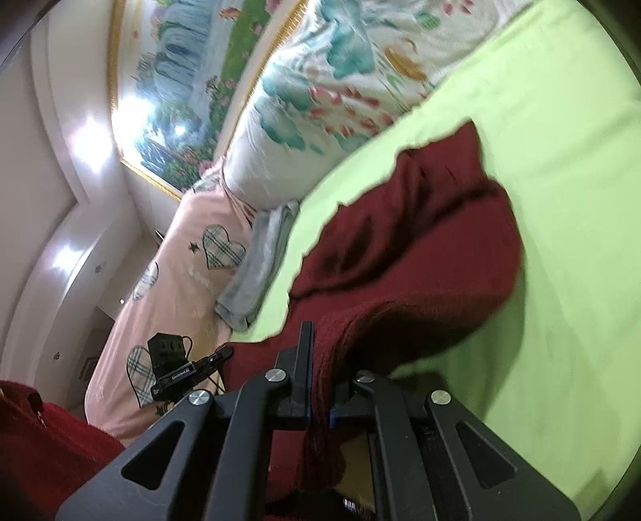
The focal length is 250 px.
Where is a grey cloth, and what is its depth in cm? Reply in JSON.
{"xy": [239, 303], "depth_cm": 83.3}
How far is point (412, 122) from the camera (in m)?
0.454
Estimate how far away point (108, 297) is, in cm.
233.0
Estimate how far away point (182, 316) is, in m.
0.757
